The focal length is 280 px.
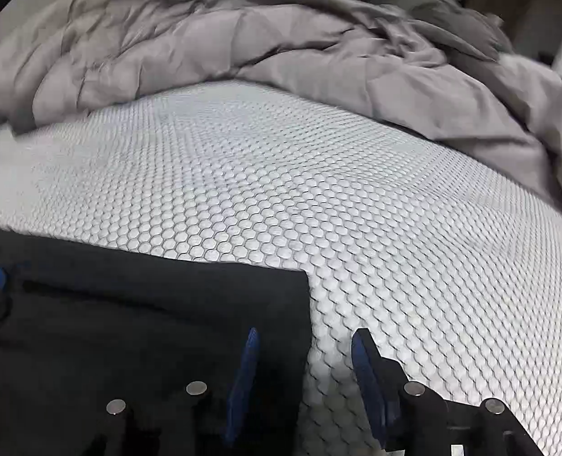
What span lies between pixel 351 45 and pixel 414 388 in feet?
1.702

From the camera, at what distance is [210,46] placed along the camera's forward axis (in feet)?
1.444

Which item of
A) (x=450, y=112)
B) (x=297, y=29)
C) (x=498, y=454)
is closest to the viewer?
(x=498, y=454)

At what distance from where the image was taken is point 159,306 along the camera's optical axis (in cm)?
12.0

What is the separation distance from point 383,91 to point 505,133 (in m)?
0.212

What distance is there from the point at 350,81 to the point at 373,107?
0.192 feet

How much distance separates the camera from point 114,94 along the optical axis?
42.7 cm

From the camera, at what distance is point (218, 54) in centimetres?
44.8

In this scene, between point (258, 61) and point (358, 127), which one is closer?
point (358, 127)

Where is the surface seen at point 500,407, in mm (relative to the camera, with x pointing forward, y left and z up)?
(44, -59, -46)

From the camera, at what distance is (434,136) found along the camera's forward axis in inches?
14.16

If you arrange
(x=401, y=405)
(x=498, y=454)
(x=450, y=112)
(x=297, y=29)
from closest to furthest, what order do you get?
(x=498, y=454)
(x=401, y=405)
(x=450, y=112)
(x=297, y=29)

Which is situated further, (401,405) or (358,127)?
(358,127)

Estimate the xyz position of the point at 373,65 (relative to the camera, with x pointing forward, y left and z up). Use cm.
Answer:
(38.1, -14.4, 27.4)

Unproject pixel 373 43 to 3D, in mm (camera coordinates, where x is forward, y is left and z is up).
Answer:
(401, -155, 344)

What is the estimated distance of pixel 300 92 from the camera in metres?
0.431

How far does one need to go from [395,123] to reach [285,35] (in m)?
0.270

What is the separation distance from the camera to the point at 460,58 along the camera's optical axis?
353 mm

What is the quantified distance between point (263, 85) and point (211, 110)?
0.449 ft

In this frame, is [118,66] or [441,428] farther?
[118,66]

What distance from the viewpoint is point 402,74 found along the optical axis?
36.4 cm

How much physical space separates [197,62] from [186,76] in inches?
1.42

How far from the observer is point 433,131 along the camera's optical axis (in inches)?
14.12
